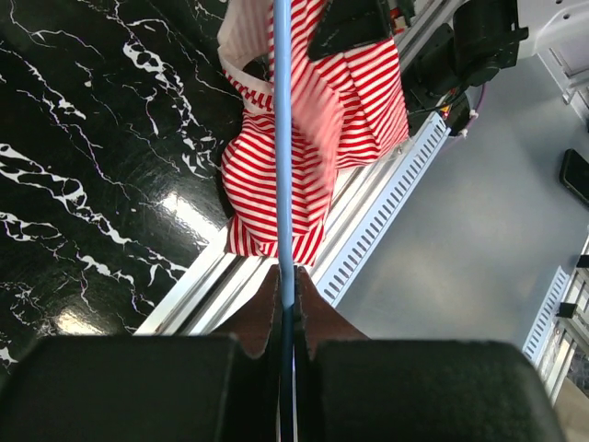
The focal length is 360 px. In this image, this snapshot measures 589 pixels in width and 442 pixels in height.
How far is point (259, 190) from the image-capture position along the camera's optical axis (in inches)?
14.70

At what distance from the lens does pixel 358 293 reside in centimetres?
46.7

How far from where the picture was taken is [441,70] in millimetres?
482

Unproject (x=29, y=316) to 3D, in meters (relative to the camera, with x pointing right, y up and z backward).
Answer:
(-0.243, -0.084, -0.323)

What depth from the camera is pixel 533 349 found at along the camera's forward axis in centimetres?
60.2

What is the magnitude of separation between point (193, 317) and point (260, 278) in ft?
0.278

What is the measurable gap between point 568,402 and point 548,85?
706mm

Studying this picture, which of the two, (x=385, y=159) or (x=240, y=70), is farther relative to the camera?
(x=385, y=159)

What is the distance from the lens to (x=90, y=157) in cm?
35.2

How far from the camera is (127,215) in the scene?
362 millimetres

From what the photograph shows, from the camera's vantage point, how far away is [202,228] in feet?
1.285

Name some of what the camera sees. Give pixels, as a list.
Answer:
- blue wire hanger [282,138]

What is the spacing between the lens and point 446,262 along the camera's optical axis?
1.746 ft

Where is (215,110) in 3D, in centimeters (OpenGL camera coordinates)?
(-9.1, 13.0, -40.7)

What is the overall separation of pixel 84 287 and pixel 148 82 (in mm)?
220

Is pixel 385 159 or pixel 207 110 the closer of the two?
pixel 207 110

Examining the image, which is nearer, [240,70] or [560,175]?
[240,70]

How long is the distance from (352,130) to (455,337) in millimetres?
356
